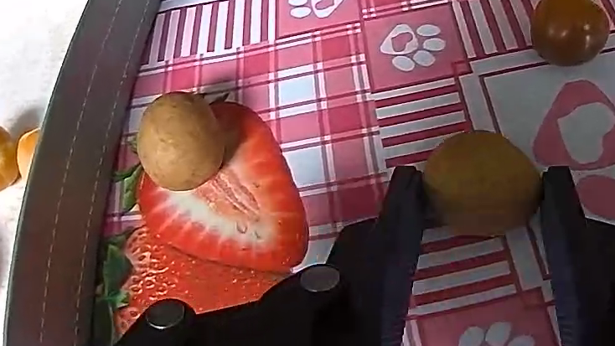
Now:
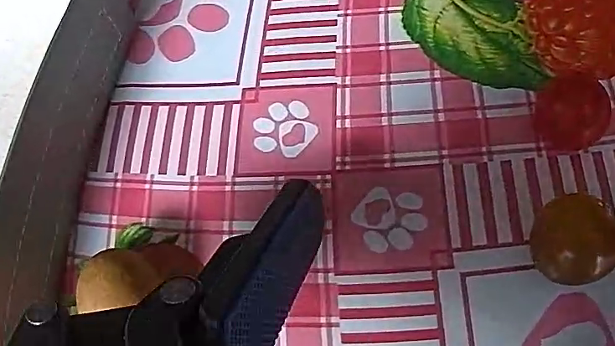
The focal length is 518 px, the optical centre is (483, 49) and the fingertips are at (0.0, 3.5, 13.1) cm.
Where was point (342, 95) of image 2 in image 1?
out of view
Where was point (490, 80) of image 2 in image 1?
out of view
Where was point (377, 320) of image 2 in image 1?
[412, 122]
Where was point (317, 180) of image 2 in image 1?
[348, 28]
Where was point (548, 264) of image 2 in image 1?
[548, 48]
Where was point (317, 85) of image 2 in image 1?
out of view
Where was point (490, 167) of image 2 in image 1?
out of view
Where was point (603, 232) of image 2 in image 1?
[590, 16]
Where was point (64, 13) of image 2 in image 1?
out of view
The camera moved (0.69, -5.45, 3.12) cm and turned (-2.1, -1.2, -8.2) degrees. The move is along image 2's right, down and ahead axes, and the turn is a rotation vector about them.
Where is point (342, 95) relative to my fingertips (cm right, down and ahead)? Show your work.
In image 1: out of view, so can't triangulate
Estimated depth ≈ 14.9 cm
Right of the camera = (x - centre x) · depth / focal length = (342 - 483) · 14.9 / 518 = -4.1 cm
Down from the camera = (y - centre y) · depth / focal length = (95 - 49) · 14.9 / 518 = 1.3 cm
Offset = (right, down, depth) - fingertips = (-4.1, 1.3, 14.9) - (0.0, 3.5, 13.1) = (-4.1, -2.2, 1.8) cm
Would closing now pinch that exact spot? no
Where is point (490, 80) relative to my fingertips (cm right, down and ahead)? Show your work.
In image 1: out of view, so can't triangulate
Estimated depth ≈ 15.6 cm
Right of the camera = (x - centre x) · depth / focal length = (490 - 483) · 15.6 / 518 = 0.2 cm
Down from the camera = (y - centre y) · depth / focal length = (80 - 49) · 15.6 / 518 = 0.9 cm
Offset = (right, down, depth) - fingertips = (0.2, 0.9, 15.6) - (0.0, 3.5, 13.1) = (0.2, -2.6, 2.5) cm
Would closing now pinch that exact spot? no
